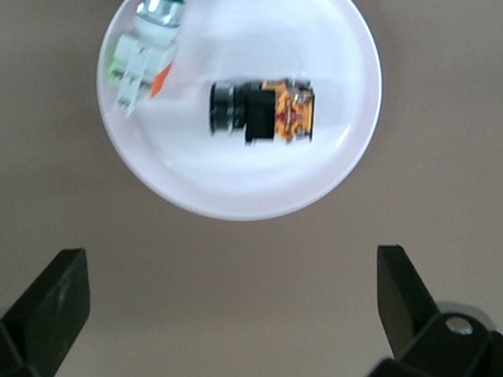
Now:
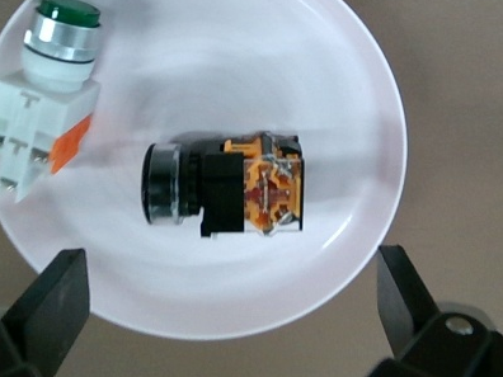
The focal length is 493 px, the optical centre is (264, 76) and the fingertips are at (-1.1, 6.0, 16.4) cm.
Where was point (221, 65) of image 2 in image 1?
[261, 32]
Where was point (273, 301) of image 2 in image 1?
[288, 191]
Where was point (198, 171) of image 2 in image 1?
[245, 101]
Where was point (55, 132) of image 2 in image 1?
[156, 71]
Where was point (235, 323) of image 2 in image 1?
[261, 207]
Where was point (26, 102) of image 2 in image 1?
[139, 50]
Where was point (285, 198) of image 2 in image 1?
[301, 120]
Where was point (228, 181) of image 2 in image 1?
[265, 107]
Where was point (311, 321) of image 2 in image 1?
[313, 210]
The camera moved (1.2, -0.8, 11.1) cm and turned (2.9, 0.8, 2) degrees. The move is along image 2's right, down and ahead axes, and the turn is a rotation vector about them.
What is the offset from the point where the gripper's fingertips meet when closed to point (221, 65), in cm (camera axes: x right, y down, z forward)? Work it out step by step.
Same point in image 1: (261, 32)
Lens distortion: small
Corrected for the turn = (261, 32) rotated by (-2.9, -0.8, -2) degrees = (253, 57)
Disparity in x = 253 - 221 = 32 px
Pixels from centre = 253 - 264 = -11 px
Depth = (focal length * move right - pixels from centre * move ahead) / disparity = (493 * 1.2 - (-11) * 11.1) / 32 = (591.6 - (-122.1)) / 32 = 713.7 / 32 = 22.3 cm
Right of the camera = (x - centre x) * depth / focal length = (221 - 264) * 22.3 / 493 = -1.9 cm
Down from the camera = (y - centre y) * depth / focal length = (65 - 76) * 22.3 / 493 = -0.5 cm
From the fingertips = (right, down, depth) - fingertips = (-1.9, -0.5, 22.3) - (-1.1, 6.0, 16.4) = (-0.8, -6.5, 5.9) cm
Between the fingers? no
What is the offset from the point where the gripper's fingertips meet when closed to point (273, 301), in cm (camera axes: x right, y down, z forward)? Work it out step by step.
Same point in image 1: (288, 191)
Lens distortion: small
Corrected for the turn = (288, 191) rotated by (-2.9, -0.8, -2) degrees = (286, 217)
Disparity in y = 217 - 301 = -84 px
Pixels from centre = 217 - 76 = 141 px
Depth = (focal length * move down - pixels from centre * move ahead) / disparity = (493 * (-0.8) - 141 * 11.1) / (-84) = (-394.4 - 1565.1) / (-84) = -1959.5 / (-84) = 23.3 cm
Right of the camera = (x - centre x) * depth / focal length = (273 - 264) * 23.3 / 493 = 0.4 cm
Down from the camera = (y - centre y) * depth / focal length = (301 - 76) * 23.3 / 493 = 10.6 cm
From the fingertips = (right, down, depth) - fingertips = (0.4, 10.6, 23.3) - (-1.1, 6.0, 16.4) = (1.5, 4.6, 6.9) cm
Between the fingers? no
